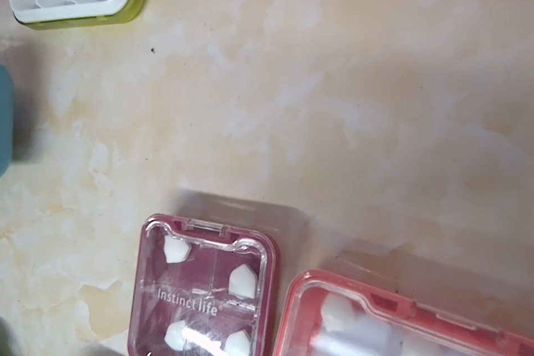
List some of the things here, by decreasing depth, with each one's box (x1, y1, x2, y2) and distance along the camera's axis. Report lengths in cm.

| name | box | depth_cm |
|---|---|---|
| white pill | [163, 236, 190, 264] | 17.4 |
| white pill | [165, 320, 187, 352] | 17.0 |
| white pill | [228, 264, 258, 299] | 16.1 |
| white pill | [320, 292, 357, 332] | 14.8 |

